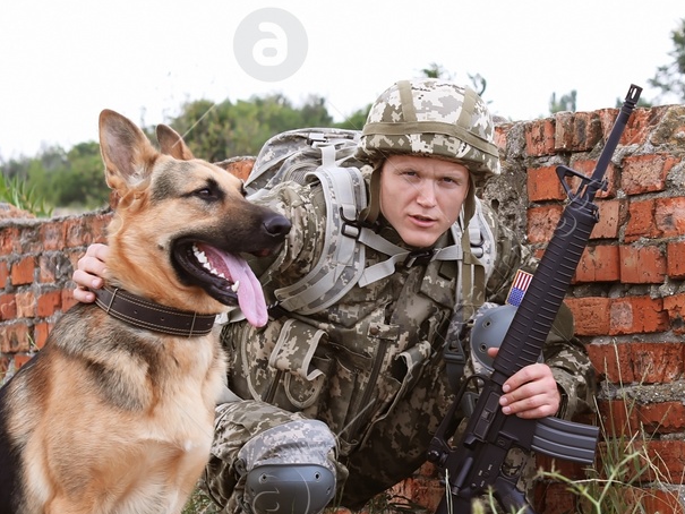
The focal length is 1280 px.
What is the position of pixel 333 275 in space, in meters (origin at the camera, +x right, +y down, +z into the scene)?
(-0.02, 0.06, 3.94)

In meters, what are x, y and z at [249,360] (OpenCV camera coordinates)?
(-0.30, 0.34, 4.22)

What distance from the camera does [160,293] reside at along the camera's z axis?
11.6 ft

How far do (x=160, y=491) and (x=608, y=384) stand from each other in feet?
4.78

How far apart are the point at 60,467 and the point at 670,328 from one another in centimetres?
181

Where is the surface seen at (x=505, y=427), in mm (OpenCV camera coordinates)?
(464, 485, 3603)

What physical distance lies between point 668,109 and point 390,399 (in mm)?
1265

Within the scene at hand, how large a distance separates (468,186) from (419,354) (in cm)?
55

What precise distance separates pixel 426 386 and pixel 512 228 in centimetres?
66

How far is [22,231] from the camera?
6603mm

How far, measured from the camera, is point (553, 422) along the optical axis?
3.60m

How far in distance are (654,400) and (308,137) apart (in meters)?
1.48

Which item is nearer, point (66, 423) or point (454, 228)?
point (66, 423)

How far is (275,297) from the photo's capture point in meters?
4.05

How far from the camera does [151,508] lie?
342cm

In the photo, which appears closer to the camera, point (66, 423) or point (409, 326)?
point (66, 423)

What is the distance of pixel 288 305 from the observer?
4037mm

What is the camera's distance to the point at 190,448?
3.37m

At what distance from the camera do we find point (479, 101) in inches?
153

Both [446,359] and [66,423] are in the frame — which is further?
[446,359]

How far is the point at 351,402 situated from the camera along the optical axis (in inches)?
159
